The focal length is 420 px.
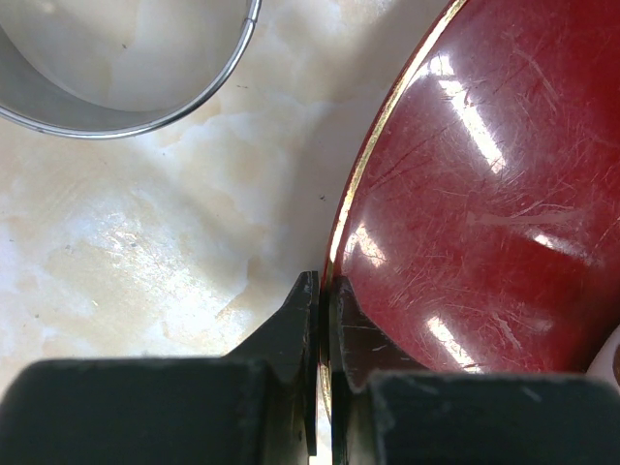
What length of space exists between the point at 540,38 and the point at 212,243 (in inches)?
4.93

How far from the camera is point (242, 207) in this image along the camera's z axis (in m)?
0.14

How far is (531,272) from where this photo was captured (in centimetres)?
16.2

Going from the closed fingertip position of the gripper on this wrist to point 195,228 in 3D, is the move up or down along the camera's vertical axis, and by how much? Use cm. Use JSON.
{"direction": "up", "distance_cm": 2.1}

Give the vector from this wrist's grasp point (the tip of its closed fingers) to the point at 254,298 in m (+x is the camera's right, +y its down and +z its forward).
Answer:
(-0.025, 0.005, 0.003)

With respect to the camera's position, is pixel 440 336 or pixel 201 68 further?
pixel 440 336

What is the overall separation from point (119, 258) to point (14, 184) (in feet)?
0.12

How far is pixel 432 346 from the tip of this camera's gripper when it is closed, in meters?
0.05

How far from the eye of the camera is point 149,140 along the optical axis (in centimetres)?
12.6

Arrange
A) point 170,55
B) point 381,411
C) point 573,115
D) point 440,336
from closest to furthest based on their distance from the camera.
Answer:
point 381,411 < point 170,55 < point 573,115 < point 440,336

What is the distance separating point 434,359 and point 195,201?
11.0cm

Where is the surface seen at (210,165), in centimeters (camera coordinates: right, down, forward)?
(-3.1, -2.1, 13.2)

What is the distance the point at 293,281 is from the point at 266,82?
0.07 metres

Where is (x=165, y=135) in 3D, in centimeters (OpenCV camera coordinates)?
(-4.3, -2.9, 12.7)

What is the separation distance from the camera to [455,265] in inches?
6.10

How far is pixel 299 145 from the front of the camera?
13.4cm

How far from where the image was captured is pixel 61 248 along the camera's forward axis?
0.13 metres

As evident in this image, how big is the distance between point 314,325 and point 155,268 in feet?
0.22

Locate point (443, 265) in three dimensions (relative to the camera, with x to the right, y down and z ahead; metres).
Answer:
(0.049, 0.012, 0.154)

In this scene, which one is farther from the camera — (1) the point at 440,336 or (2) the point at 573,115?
(1) the point at 440,336

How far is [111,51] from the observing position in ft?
0.38

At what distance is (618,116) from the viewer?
14.5 cm

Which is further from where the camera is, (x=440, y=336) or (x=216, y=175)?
(x=440, y=336)

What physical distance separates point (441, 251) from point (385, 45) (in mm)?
73

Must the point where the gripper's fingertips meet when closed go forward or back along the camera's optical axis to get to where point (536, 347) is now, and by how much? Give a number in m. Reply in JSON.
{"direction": "forward", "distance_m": 0.023}

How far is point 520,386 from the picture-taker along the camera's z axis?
0.105 feet

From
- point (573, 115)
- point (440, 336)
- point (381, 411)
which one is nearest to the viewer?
point (381, 411)
